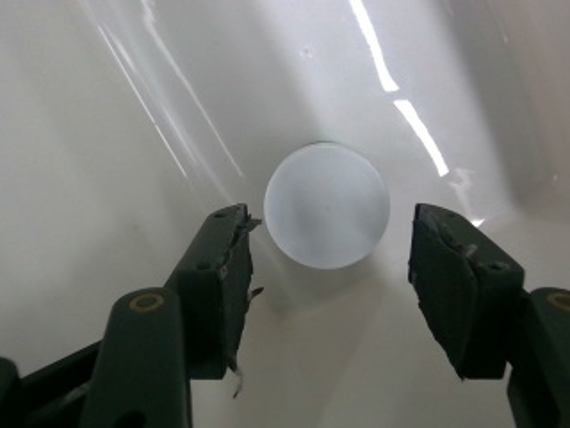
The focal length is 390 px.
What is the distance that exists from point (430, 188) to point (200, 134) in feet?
0.35

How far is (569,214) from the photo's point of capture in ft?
0.55

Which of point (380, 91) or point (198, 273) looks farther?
point (380, 91)

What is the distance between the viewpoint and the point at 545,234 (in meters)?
0.17

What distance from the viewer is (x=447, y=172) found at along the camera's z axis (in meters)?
0.17

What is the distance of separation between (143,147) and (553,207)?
7.24 inches

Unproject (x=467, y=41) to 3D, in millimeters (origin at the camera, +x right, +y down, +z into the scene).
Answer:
(76, -72, 158)

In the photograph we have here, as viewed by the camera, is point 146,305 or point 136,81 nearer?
point 146,305

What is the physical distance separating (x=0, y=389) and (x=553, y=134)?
0.652 feet

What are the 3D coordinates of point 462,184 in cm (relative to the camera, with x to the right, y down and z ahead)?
(8.0, -1.3, 17.1)

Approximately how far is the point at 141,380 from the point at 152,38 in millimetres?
153

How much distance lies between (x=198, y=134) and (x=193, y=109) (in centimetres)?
1.1

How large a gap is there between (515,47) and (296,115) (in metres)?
0.10

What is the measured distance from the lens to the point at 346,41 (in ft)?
0.53

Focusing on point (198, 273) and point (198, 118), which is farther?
point (198, 118)

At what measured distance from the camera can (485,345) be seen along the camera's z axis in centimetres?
7.4

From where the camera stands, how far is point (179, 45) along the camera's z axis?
0.544ft

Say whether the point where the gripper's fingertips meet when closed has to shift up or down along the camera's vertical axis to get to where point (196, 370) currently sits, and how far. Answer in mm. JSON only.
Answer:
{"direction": "down", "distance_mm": 23}

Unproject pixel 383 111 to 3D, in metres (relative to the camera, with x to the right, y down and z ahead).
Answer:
(0.043, -0.044, 0.166)

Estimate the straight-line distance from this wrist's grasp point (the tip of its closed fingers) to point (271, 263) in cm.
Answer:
8.0

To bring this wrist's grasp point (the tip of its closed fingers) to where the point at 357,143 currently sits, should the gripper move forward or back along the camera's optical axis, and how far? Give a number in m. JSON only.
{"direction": "forward", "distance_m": 0.058}

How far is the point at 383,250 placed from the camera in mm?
183

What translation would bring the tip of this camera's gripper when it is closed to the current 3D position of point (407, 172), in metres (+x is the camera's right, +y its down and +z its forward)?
(0.042, -0.027, 0.060)

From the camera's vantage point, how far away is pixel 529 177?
6.64 inches

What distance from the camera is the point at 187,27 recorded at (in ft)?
0.54
